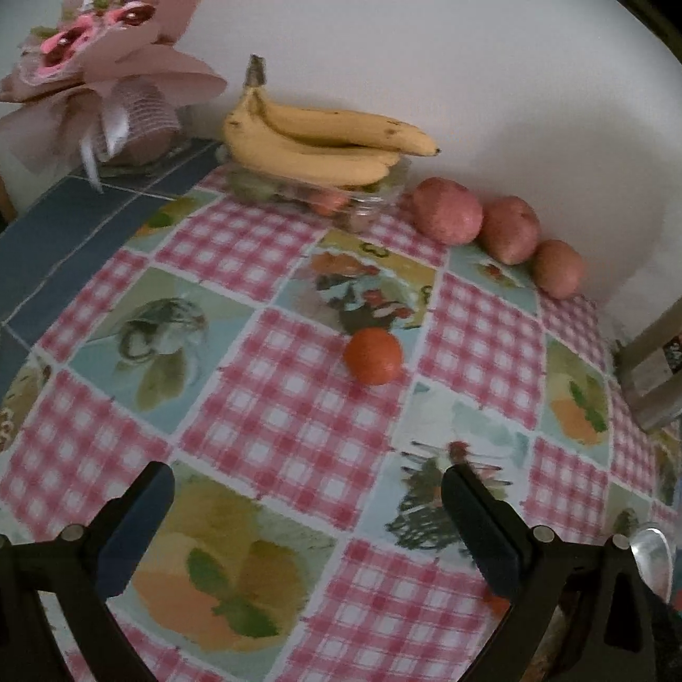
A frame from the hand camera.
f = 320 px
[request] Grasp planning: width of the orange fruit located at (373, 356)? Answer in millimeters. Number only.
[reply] 39
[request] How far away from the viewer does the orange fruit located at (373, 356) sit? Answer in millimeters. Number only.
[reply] 197
